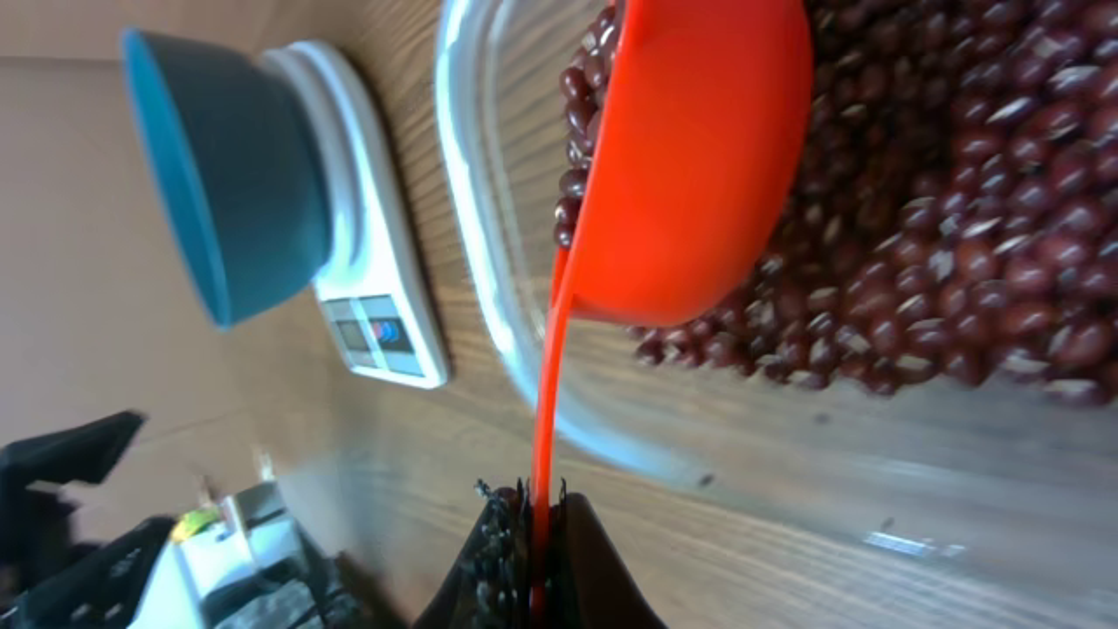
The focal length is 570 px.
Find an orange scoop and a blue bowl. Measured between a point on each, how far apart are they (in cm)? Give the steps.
Orange scoop: at (708, 102), depth ~ 8.9 cm
Blue bowl: at (219, 114), depth ~ 26.5 cm
Offset in the image plane ~ 19.1 cm
Depth offset = 26.5 - 8.9 = 17.6 cm
Straight-line distance = sqrt(offset in the image plane**2 + depth offset**2) = sqrt(19.1**2 + 17.6**2) = 26.0 cm
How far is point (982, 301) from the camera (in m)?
0.095
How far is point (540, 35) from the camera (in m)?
0.211
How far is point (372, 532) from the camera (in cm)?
59.7
